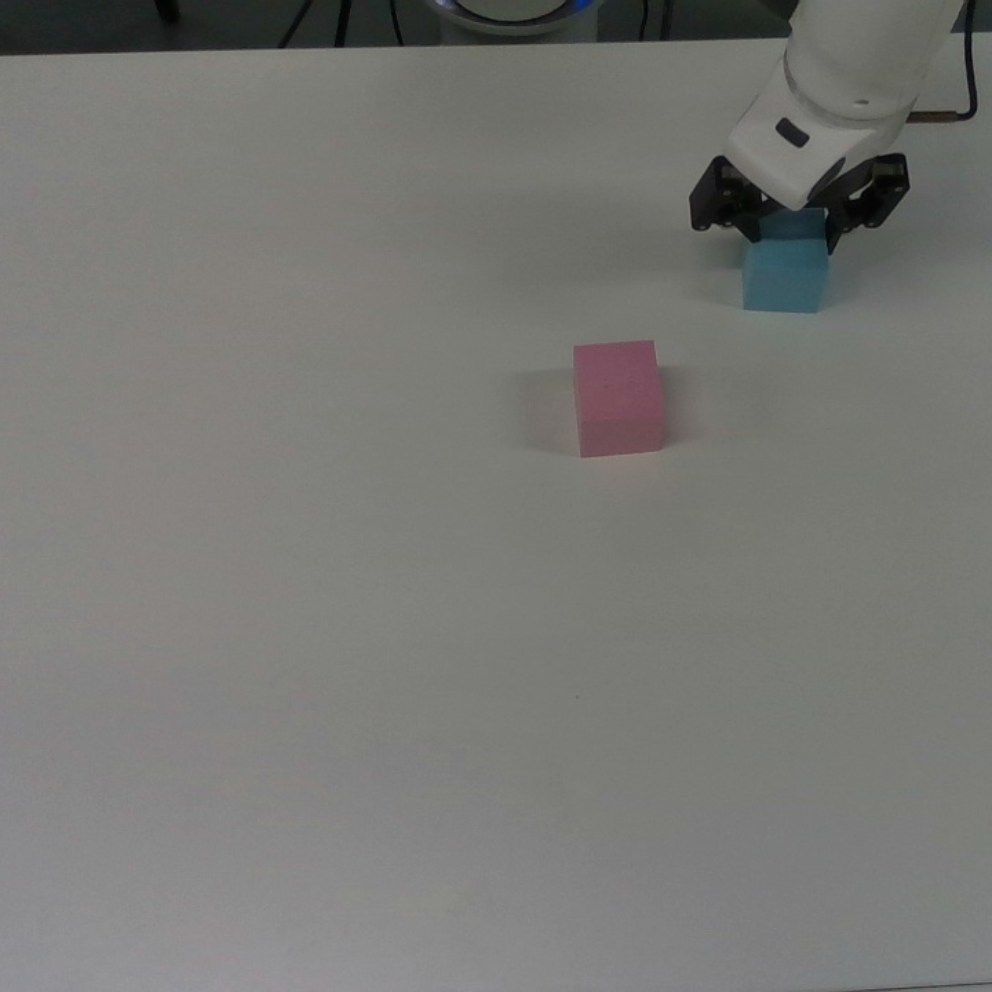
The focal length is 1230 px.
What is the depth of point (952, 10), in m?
0.678
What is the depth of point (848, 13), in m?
0.674
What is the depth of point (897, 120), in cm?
76.3
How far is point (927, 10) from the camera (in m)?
0.662
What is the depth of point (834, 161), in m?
0.756
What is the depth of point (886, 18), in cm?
66.6
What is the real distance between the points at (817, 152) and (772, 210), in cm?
13.7
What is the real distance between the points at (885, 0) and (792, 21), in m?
0.088
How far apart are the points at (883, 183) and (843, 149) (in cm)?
14.7
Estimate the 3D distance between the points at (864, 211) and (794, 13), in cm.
22.9
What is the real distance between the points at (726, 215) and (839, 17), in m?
0.234
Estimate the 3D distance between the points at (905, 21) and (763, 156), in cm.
12.3
